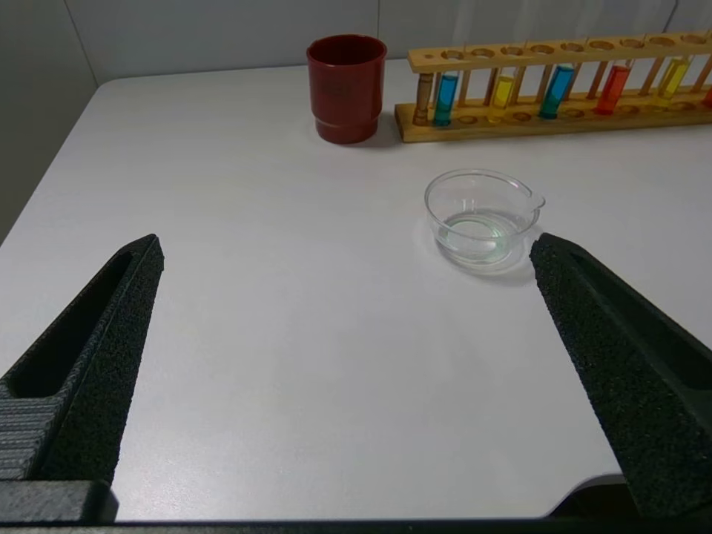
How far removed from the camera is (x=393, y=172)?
1.579 ft

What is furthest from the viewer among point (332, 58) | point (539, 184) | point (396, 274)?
point (332, 58)

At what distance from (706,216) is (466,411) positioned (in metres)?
0.297

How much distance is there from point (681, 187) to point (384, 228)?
279 millimetres

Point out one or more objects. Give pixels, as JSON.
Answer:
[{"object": "clear glass container", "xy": [481, 216]}]

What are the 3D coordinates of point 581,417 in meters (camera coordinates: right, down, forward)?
(0.137, 0.091, 0.304)

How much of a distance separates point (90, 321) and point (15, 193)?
89.0 centimetres

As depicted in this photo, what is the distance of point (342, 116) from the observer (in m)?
0.495

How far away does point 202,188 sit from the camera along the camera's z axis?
0.466 m

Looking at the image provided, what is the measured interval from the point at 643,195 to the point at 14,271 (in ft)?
1.847

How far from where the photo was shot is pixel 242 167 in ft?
1.606

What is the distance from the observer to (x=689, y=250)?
1.333 feet

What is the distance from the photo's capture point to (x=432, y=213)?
1.313 ft

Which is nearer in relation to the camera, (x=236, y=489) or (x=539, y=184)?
(x=236, y=489)

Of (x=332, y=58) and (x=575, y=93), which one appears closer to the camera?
(x=332, y=58)

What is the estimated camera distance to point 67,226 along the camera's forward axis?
0.427 m

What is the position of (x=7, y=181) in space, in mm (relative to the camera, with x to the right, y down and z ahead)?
(-594, -146, 759)

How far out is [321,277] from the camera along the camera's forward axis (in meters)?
0.384
